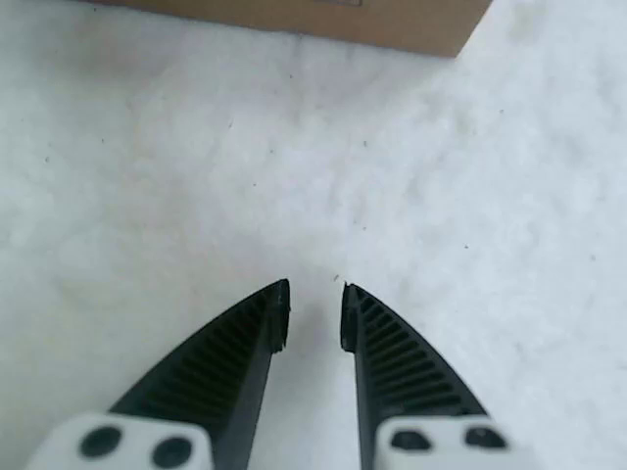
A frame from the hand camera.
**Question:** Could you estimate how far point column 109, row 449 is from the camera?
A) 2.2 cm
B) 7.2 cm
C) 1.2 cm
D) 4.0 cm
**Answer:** B)

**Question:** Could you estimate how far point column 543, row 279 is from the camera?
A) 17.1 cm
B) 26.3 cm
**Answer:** A)

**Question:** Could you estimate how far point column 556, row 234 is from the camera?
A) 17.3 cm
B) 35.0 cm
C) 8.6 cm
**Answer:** A)

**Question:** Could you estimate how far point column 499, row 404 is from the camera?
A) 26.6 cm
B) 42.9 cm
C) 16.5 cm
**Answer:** C)

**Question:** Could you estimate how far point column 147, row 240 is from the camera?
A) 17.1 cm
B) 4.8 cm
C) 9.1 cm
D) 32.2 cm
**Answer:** A)

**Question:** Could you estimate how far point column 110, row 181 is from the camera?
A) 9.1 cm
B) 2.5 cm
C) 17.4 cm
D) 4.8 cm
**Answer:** C)

